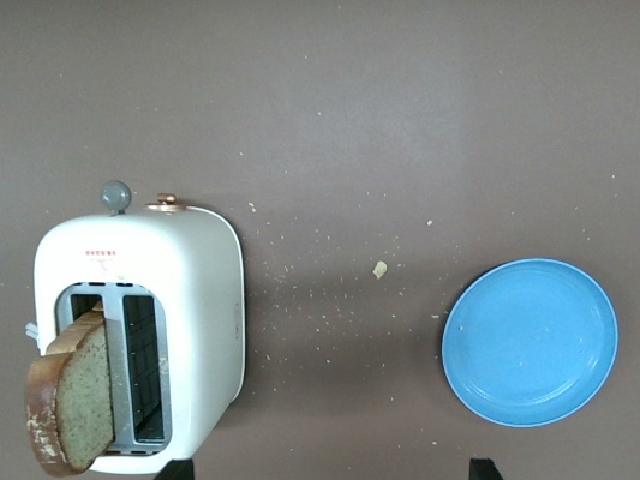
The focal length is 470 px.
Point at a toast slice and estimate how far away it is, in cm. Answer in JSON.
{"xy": [69, 413], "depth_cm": 32.6}
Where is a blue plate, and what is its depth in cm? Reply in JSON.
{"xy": [531, 333], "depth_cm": 53.7}
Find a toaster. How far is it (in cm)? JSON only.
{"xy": [162, 269], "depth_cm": 36.2}
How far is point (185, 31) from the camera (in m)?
0.47
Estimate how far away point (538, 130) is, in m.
0.49
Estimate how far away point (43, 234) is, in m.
0.51
